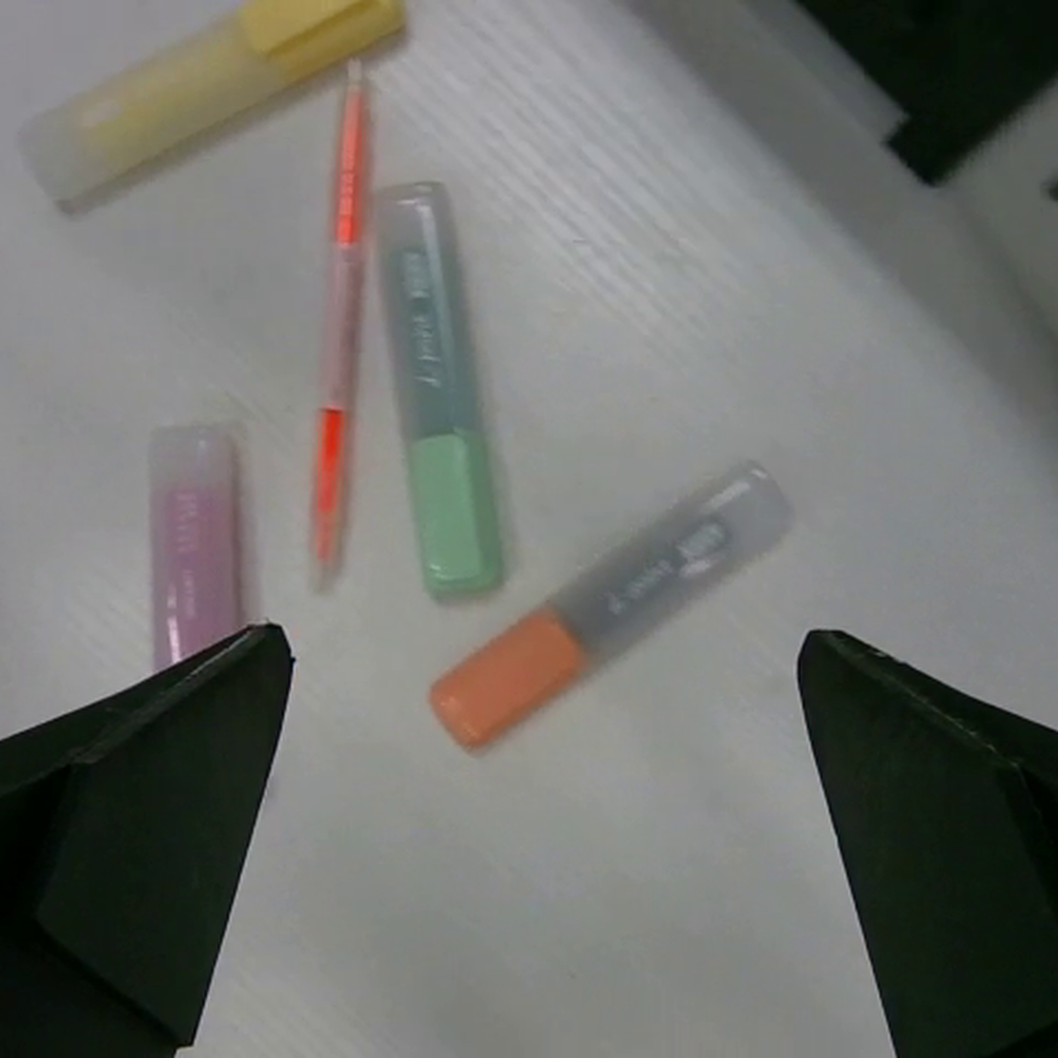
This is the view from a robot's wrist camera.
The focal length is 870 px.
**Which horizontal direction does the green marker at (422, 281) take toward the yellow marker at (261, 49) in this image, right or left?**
left

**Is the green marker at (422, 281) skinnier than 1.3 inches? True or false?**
true

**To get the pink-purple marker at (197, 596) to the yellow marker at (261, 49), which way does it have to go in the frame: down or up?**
up

